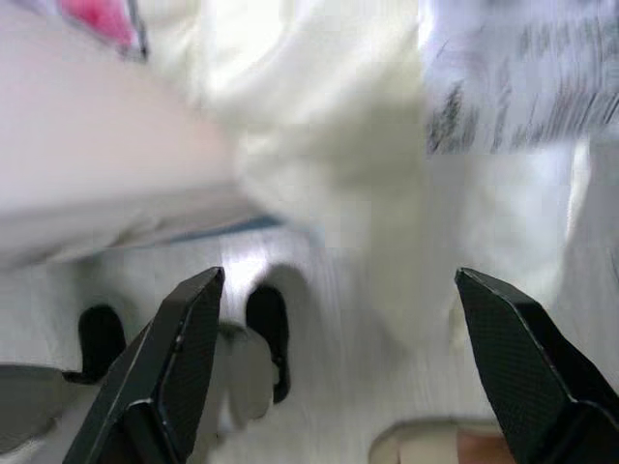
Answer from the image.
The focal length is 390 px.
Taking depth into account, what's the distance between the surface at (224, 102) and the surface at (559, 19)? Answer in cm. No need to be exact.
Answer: 12 cm
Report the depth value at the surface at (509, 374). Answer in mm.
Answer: 86 mm
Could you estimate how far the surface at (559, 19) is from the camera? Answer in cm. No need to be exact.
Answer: 13 cm
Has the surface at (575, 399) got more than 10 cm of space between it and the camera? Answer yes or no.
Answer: no
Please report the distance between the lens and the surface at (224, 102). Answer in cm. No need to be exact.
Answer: 16 cm
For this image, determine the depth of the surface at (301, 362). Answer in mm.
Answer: 644 mm
